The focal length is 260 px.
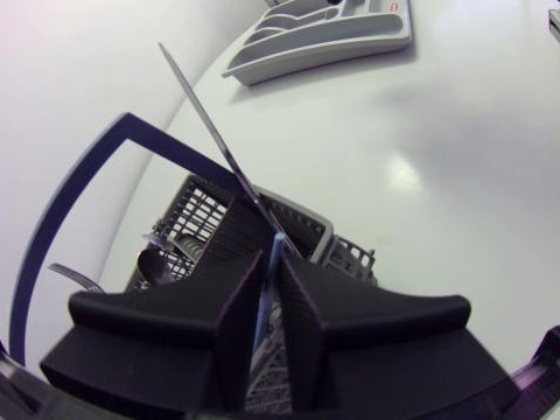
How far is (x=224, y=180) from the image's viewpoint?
149 mm

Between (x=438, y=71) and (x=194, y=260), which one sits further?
(x=438, y=71)

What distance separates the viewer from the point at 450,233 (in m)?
0.19

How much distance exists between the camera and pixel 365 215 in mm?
242

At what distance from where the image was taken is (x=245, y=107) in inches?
18.10

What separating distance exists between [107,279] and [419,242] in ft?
1.93

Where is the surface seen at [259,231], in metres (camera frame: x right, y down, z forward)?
(-0.014, 0.015, 0.185)

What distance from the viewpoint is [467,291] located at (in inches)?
6.38

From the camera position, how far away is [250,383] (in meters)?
0.11

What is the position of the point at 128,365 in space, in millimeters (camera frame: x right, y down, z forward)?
(-25, 27, 33)

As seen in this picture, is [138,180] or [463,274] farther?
[138,180]

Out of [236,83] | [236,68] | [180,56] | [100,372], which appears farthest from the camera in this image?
[180,56]

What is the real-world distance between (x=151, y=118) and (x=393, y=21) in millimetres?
629

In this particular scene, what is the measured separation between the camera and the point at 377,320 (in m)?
0.04

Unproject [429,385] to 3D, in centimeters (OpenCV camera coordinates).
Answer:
(2.4, 2.9, 3.0)

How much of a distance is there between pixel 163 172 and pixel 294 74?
13.42 inches

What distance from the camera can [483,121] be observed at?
20.2 centimetres

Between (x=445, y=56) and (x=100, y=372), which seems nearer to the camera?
(x=100, y=372)

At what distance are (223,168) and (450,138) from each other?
0.22m

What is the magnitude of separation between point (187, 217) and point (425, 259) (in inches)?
8.06

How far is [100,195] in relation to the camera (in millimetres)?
533

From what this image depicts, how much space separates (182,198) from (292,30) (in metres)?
0.38

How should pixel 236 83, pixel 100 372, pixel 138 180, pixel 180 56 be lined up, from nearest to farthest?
pixel 100 372, pixel 236 83, pixel 138 180, pixel 180 56
